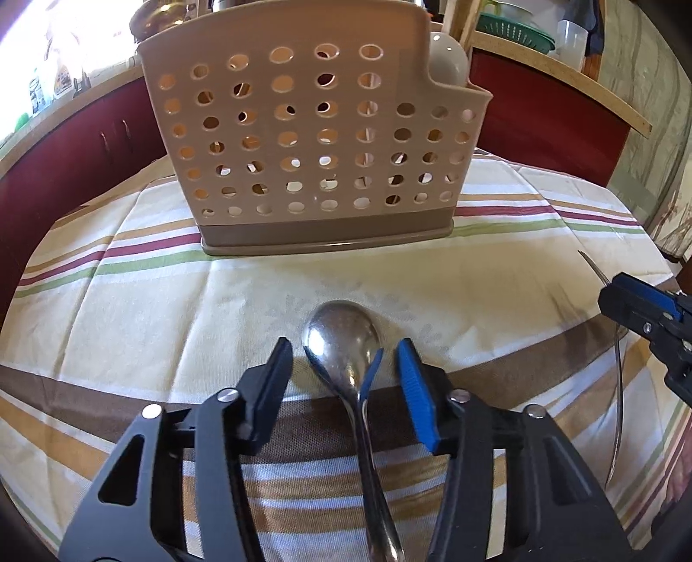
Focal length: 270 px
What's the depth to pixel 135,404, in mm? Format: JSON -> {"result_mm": 98}
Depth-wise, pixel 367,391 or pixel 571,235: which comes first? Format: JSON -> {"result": "pixel 367,391"}
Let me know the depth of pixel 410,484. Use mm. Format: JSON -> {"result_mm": 85}
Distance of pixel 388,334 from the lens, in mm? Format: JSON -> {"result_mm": 131}
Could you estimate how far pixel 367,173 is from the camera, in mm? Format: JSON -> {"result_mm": 133}
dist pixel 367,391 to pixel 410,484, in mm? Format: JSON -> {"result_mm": 48}
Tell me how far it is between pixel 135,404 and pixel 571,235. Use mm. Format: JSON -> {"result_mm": 363}
